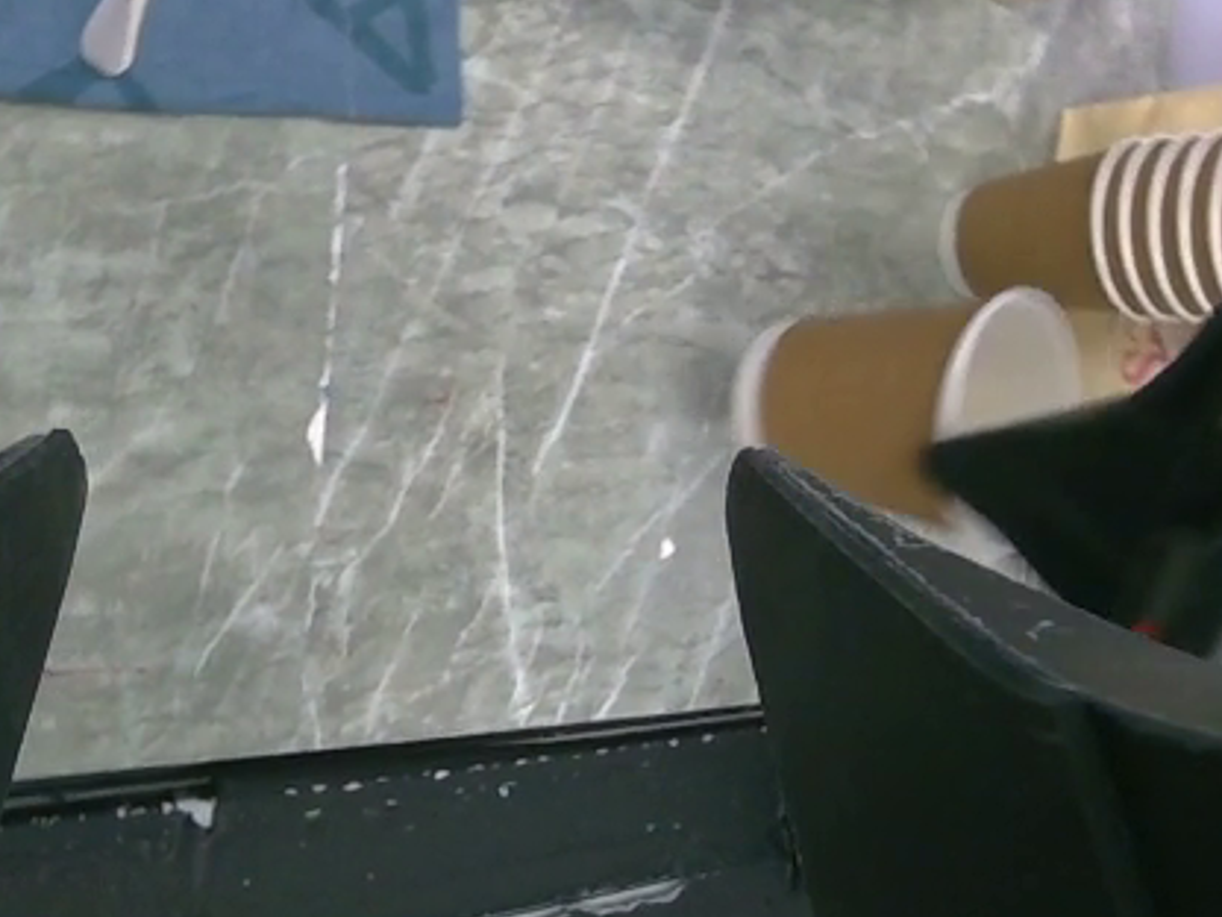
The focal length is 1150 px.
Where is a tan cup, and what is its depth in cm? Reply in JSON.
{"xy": [850, 398], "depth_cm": 39.2}
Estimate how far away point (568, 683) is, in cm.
47.9
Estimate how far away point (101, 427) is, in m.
0.376
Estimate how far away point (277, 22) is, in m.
0.406
